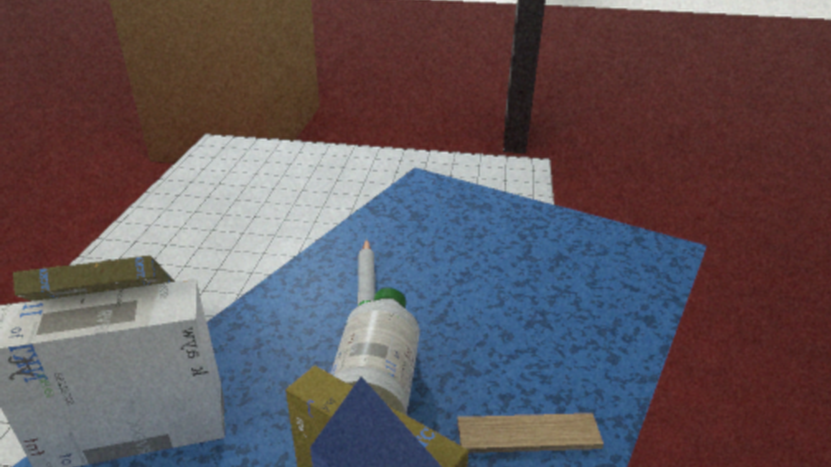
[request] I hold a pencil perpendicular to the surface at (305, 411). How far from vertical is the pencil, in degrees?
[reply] 89 deg
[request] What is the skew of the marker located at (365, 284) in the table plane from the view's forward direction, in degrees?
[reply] 4 deg
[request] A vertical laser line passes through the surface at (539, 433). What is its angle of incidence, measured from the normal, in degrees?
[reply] 0 deg
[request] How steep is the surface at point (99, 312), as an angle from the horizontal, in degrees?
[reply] 0 deg
